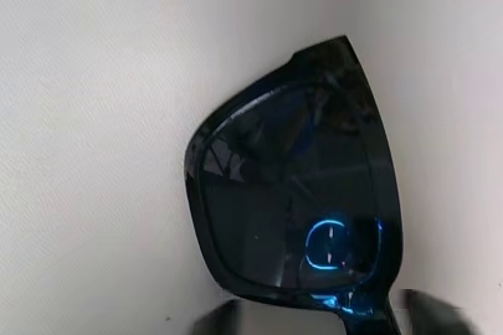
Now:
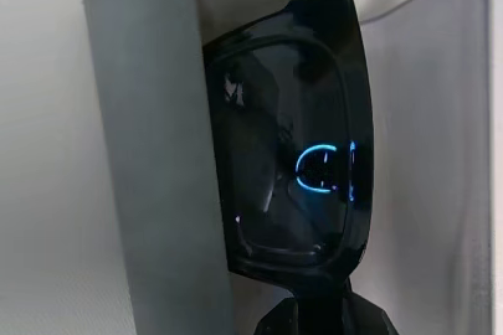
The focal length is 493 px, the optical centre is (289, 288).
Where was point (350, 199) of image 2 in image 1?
moved
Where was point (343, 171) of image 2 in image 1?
moved
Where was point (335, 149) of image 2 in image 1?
moved
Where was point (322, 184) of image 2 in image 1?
moved
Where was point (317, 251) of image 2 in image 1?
moved
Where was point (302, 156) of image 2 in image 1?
moved
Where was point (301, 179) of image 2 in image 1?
moved
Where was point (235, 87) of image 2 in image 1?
moved
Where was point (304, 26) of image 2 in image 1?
moved
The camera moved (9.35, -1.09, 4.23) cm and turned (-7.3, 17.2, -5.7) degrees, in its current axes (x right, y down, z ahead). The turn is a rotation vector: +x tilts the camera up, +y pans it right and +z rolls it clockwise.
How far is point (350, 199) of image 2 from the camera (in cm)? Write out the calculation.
In image 1: it moved, so can't triangulate
Depth: about 12.1 cm
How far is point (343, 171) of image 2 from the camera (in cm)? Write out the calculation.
In image 1: it moved, so can't triangulate
Depth: about 12.0 cm
